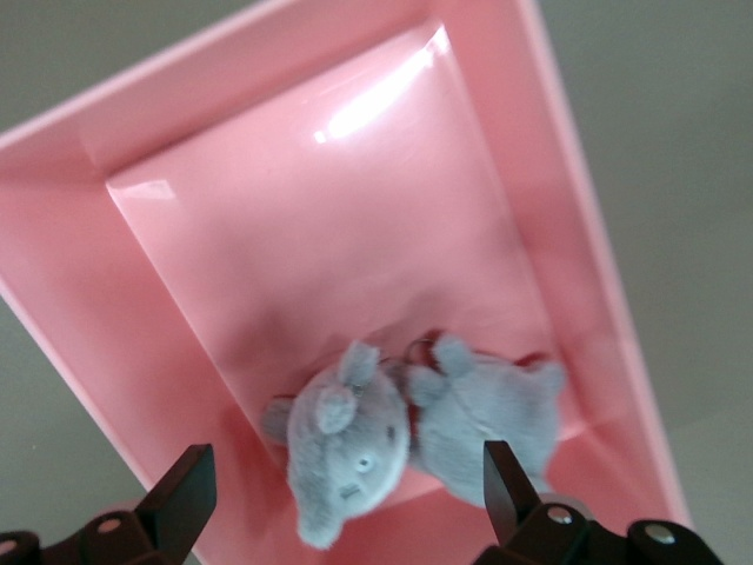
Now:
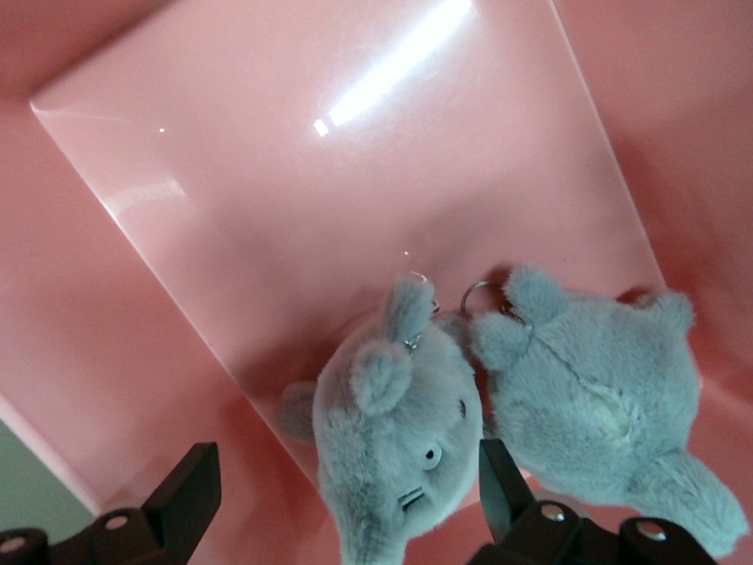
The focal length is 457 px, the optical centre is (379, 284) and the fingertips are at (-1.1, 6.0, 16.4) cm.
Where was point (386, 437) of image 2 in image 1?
[335, 449]
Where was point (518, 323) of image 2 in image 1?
[439, 375]
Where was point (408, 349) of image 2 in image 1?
[356, 391]
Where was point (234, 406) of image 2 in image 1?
[229, 411]
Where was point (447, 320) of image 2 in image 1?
[392, 365]
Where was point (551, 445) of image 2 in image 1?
[451, 463]
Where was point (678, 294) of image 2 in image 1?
[560, 364]
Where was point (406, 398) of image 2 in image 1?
[352, 424]
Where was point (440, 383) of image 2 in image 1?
[376, 415]
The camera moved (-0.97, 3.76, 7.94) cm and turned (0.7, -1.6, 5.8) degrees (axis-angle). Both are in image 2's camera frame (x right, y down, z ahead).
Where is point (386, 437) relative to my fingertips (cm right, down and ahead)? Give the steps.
Same point in image 1: (335, 449)
Lens distortion: small
Corrected for the turn = (335, 449) rotated by (-0.7, 1.6, -5.8) degrees = (365, 458)
Parallax in x = 365 − 386 = -21 px
Pixels from centre = 365 − 379 = -14 px
Depth = (focal length × move right − pixels from centre × move ahead) ÷ parallax = (457 × (-0.97) − (-14) × 7.94) ÷ (-21) = (-443.29 − (-111.16)) ÷ (-21) = -332.13 ÷ (-21) = 15.8 cm
Right of the camera = (x − centre x) × depth ÷ focal length = (386 − 379) × 15.8 ÷ 457 = 0.2 cm
Down from the camera = (y − centre y) × depth ÷ focal length = (437 − 284) × 15.8 ÷ 457 = 5.3 cm
Offset = (right, down, depth) − fingertips = (0.2, 5.3, 15.8) − (-1.1, 6.0, 16.4) = (1.3, -0.7, -0.6) cm
If I closed now, would that point be between the fingertips? yes
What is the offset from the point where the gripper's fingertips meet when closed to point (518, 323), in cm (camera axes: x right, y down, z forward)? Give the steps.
Same point in image 1: (439, 375)
Lens distortion: small
Corrected for the turn = (439, 375) rotated by (-0.7, 1.6, -5.8) degrees = (461, 374)
Parallax in x = 461 − 518 = -57 px
Pixels from centre = 461 − 379 = 82 px
Depth = (focal length × move right − pixels from centre × move ahead) ÷ parallax = (457 × (-0.97) − 82 × 7.94) ÷ (-57) = (-443.29 − 651.08) ÷ (-57) = -1094.37 ÷ (-57) = 19.2 cm
Right of the camera = (x − centre x) × depth ÷ focal length = (518 − 379) × 19.2 ÷ 457 = 5.8 cm
Down from the camera = (y − centre y) × depth ÷ focal length = (323 − 284) × 19.2 ÷ 457 = 1.6 cm
Offset = (right, down, depth) − fingertips = (5.8, 1.6, 19.2) − (-1.1, 6.0, 16.4) = (6.9, -4.4, 2.8) cm
If I closed now, would that point be between the fingertips? no
